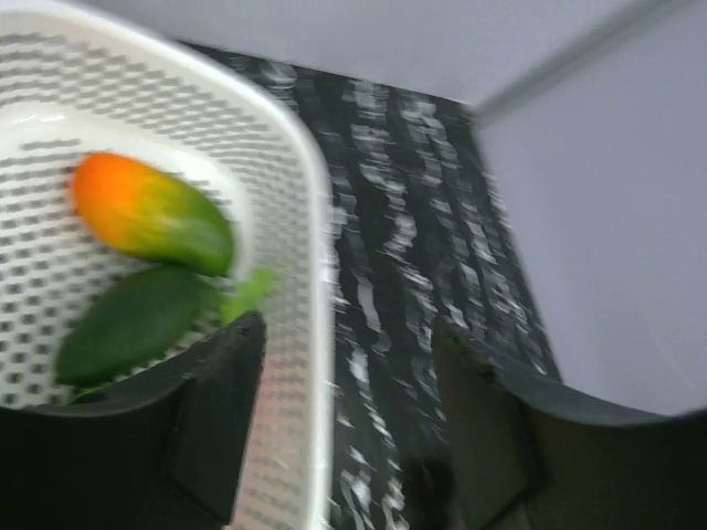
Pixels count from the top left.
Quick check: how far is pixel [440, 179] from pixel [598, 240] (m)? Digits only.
0.268
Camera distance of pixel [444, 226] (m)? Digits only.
0.581
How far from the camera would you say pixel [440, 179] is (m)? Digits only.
0.608
